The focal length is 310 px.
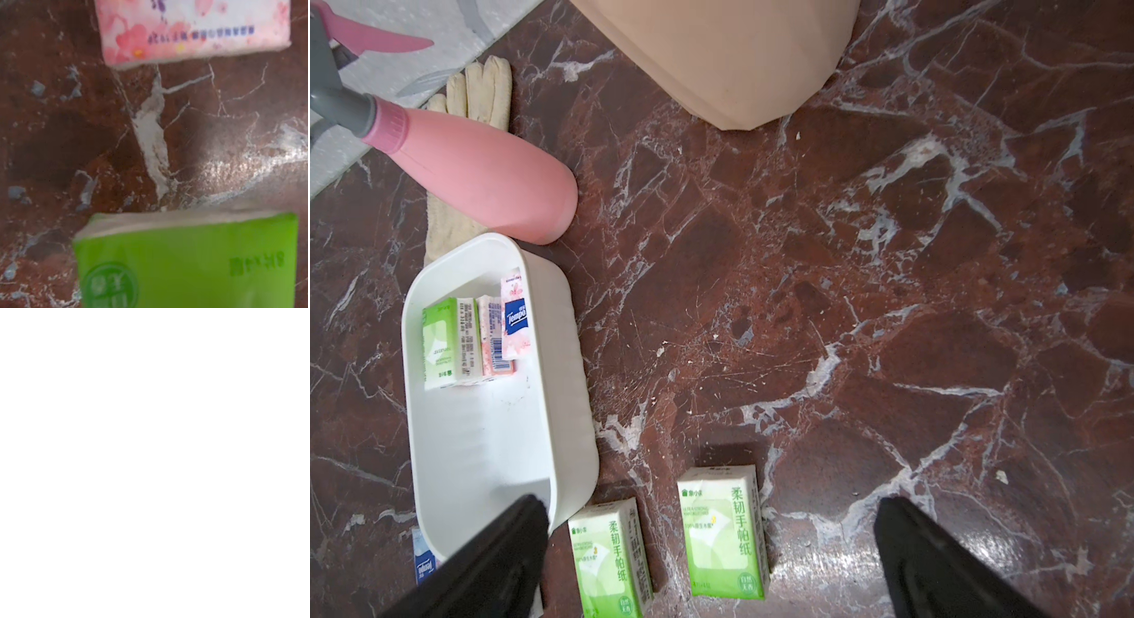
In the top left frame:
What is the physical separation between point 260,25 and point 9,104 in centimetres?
8.5

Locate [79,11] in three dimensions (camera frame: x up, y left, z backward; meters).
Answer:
(0.042, 0.023, -0.106)

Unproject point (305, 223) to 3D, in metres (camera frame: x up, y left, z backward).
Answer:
(-0.031, -0.072, -0.136)

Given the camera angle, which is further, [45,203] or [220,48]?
[45,203]

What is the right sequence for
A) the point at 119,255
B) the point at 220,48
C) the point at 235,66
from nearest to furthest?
the point at 119,255 → the point at 220,48 → the point at 235,66

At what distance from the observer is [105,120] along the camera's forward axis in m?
0.117

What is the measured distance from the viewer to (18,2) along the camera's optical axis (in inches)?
4.14

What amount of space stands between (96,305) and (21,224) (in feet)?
0.249

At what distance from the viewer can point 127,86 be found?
4.47 inches

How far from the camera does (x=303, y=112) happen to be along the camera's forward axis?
12.0cm

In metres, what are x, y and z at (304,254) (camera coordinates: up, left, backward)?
(-0.047, -0.075, -0.142)

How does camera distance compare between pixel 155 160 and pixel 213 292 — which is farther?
pixel 155 160

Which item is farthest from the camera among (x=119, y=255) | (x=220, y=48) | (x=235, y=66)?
(x=235, y=66)

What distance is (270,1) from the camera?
81 mm

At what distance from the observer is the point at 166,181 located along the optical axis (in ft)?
0.412

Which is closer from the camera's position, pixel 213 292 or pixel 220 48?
pixel 213 292

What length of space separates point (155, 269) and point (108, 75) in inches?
2.75

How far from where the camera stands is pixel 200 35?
0.083 metres

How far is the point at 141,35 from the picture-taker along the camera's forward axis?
0.272 ft

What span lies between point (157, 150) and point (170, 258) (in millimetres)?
62

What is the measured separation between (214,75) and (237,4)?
1.35 inches

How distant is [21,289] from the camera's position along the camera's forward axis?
0.137 meters
